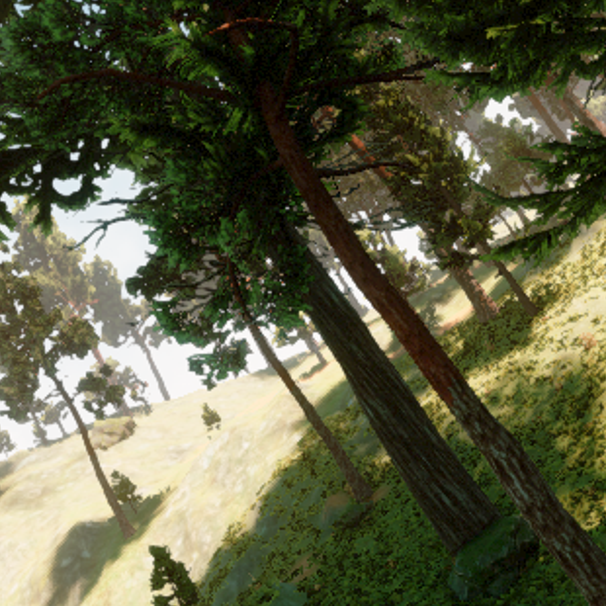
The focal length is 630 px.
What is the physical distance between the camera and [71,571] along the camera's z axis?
44689mm

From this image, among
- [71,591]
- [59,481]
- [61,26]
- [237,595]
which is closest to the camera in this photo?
[61,26]

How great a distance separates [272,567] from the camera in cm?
2959

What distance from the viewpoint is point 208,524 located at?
39482 mm

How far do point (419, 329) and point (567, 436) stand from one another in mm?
12545

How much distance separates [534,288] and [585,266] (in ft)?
12.2

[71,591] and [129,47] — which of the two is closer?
[129,47]

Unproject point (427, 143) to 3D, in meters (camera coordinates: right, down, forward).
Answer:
(6.16, -7.87, 30.71)

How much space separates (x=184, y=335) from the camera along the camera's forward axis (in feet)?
47.5

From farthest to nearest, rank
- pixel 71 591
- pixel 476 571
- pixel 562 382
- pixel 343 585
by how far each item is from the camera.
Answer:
1. pixel 71 591
2. pixel 562 382
3. pixel 343 585
4. pixel 476 571

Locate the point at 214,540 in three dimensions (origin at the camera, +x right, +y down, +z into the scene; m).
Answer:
(-5.33, 14.35, 38.07)

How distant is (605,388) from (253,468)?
84.3ft

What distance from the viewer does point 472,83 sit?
352 inches

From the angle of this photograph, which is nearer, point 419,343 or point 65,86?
point 419,343

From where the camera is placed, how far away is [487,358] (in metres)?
30.2

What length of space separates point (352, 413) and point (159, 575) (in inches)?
631

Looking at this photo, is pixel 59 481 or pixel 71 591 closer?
pixel 71 591

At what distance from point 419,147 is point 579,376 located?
14724 mm

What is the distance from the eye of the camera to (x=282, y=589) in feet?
78.4

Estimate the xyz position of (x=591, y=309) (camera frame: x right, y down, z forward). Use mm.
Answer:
(12403, 291, 26683)

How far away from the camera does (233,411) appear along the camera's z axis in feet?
238

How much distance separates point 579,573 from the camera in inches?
412

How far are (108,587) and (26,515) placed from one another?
22216mm
